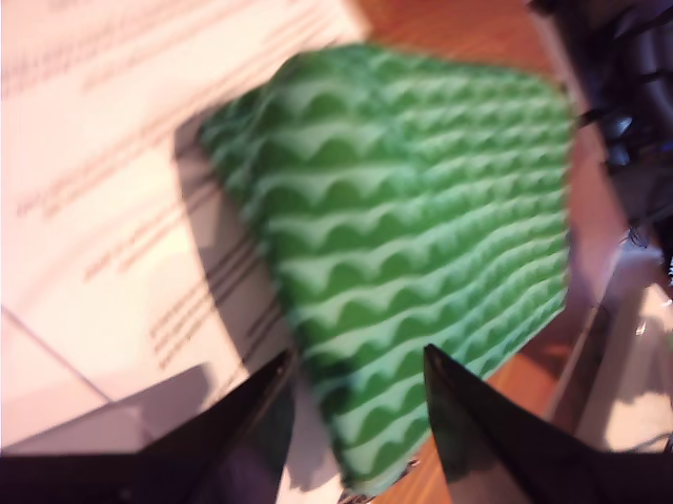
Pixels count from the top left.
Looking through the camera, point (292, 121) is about 15 cm away.
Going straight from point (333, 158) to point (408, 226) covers 4 cm.
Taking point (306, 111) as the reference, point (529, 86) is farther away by 11 cm.
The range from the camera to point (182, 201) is 17 cm.
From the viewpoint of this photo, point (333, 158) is 15 cm away.
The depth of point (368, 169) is 16 cm.
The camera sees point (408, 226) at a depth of 17 cm.
